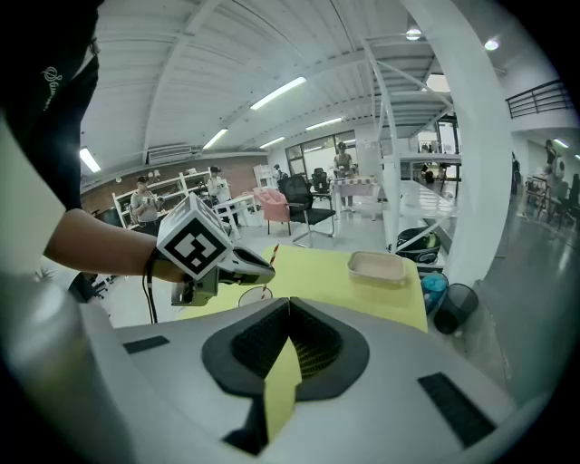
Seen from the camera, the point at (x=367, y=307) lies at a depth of 282 millimetres.
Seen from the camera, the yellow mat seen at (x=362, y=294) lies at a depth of 322 millimetres.
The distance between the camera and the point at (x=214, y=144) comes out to 4076 millimetres.
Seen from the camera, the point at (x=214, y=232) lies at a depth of 136 millimetres.
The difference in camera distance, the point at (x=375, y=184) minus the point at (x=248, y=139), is -2697 millimetres.
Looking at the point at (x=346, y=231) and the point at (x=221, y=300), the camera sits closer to the point at (x=221, y=300).
